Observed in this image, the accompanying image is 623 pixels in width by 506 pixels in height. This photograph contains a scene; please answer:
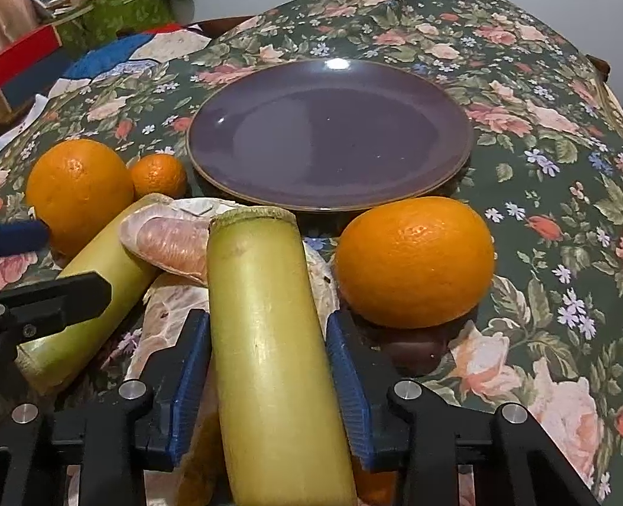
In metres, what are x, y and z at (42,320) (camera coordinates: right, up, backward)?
(-0.091, -0.025, -0.099)

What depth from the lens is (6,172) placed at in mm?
295

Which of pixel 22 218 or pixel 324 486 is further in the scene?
pixel 22 218

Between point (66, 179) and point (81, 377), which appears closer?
point (81, 377)

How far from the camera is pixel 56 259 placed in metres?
0.177

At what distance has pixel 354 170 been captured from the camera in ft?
0.707

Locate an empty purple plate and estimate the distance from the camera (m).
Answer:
(330,134), 0.239 m

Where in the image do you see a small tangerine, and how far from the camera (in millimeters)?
(159, 175), 192 millimeters

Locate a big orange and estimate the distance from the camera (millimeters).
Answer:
(416, 261), 117 millimeters

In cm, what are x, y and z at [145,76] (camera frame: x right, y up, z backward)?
(-16.7, 18.1, -31.5)

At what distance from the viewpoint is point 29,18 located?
1.041 m

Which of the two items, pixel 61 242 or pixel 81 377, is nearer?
pixel 81 377

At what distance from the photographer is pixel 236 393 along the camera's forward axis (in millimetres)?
95

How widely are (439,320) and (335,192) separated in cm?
10.2

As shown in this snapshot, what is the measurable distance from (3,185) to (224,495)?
1.196 ft

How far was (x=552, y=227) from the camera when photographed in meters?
0.181

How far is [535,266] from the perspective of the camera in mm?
161

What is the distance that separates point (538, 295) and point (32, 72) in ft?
3.974

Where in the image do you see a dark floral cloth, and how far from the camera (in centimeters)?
(573, 208), 19.2 centimeters

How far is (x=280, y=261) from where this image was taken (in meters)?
0.115

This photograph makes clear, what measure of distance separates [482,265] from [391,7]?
46.4 centimetres
